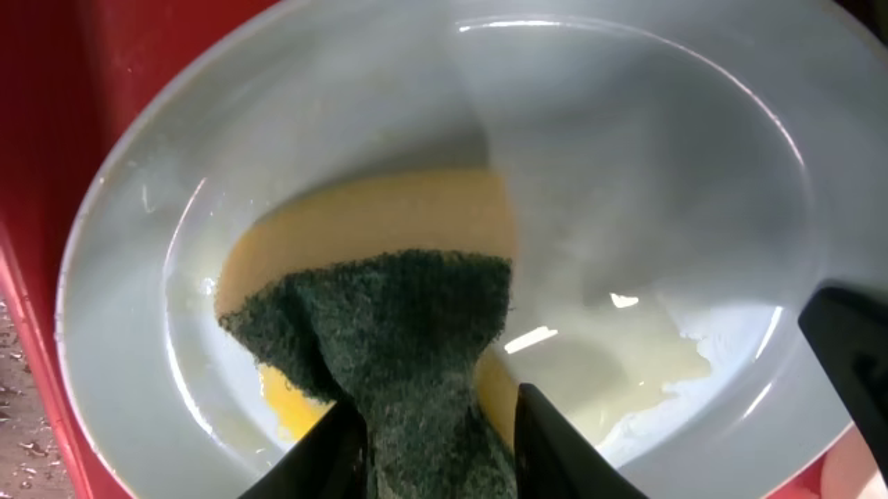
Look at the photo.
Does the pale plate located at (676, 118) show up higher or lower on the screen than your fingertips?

higher

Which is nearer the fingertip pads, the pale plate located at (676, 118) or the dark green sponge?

the dark green sponge

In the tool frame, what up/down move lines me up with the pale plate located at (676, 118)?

5.6 cm up

